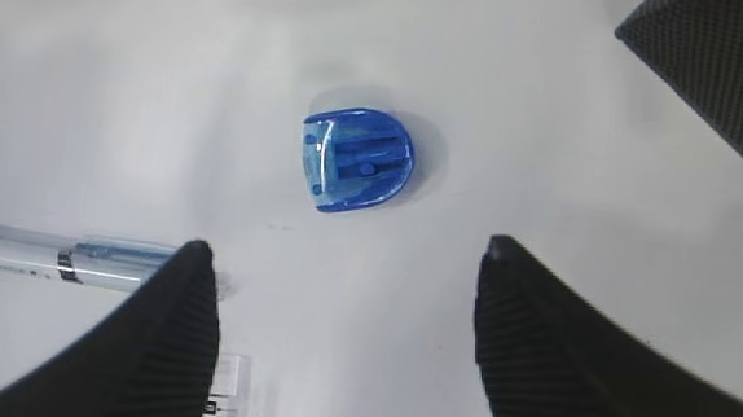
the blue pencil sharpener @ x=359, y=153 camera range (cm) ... 22.9
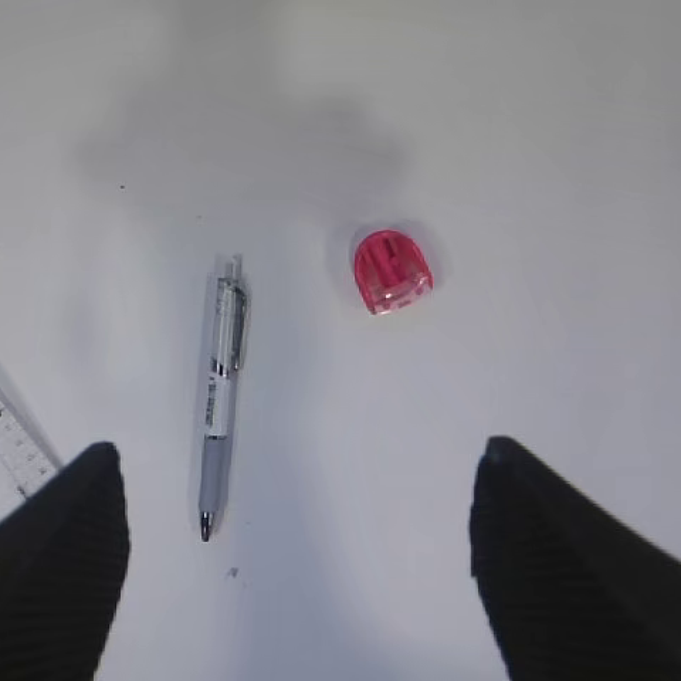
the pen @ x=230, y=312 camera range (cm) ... 37.0
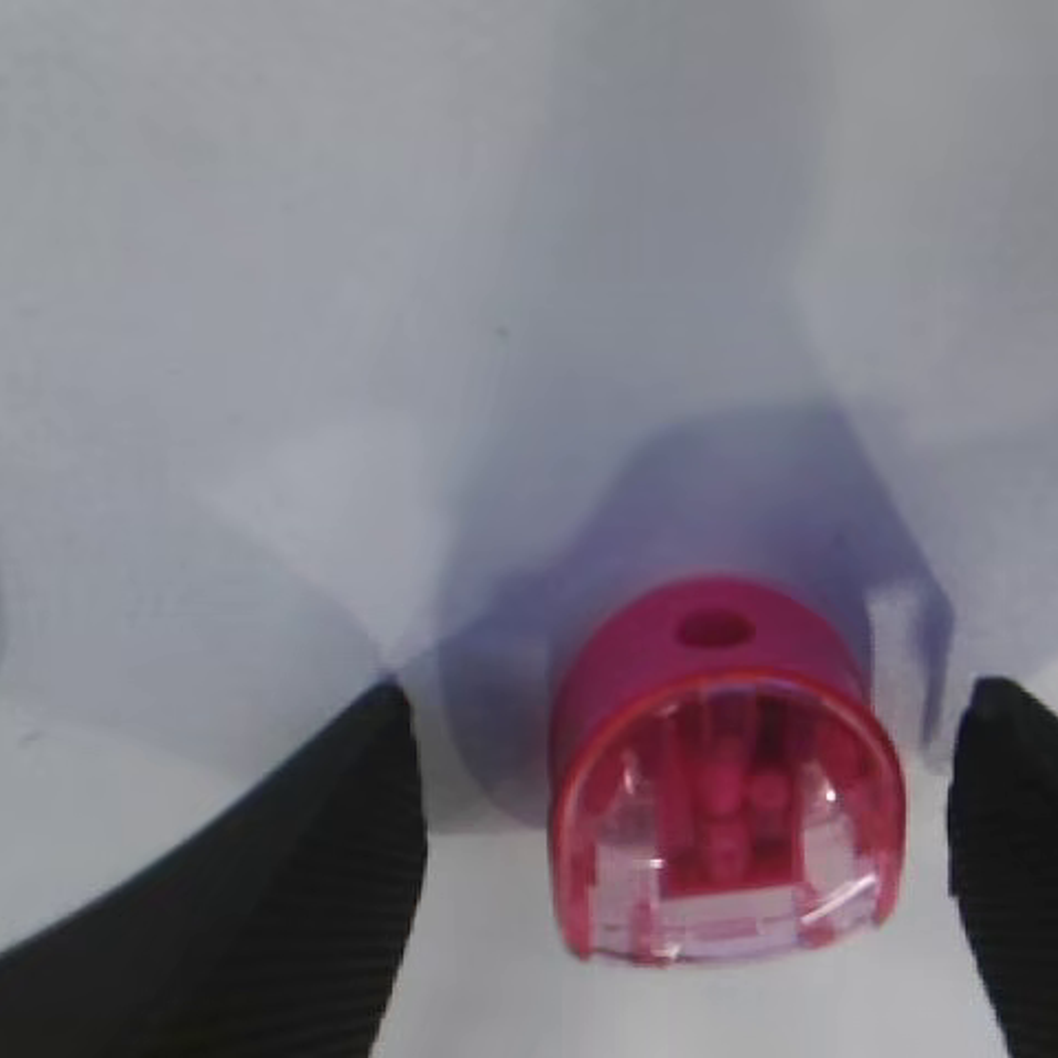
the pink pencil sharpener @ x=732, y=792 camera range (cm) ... 10.9
